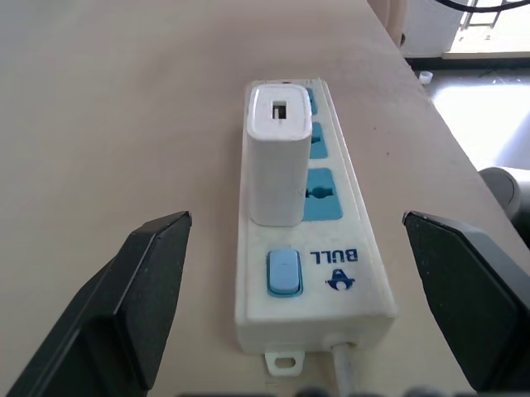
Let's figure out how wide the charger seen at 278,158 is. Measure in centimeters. 2.1 cm.
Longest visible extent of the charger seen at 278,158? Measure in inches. 2.2 in.
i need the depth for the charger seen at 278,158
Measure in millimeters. 111 mm.
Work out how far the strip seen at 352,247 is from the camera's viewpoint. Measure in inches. 5.0 in.
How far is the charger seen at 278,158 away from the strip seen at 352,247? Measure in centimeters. 4.7 cm.
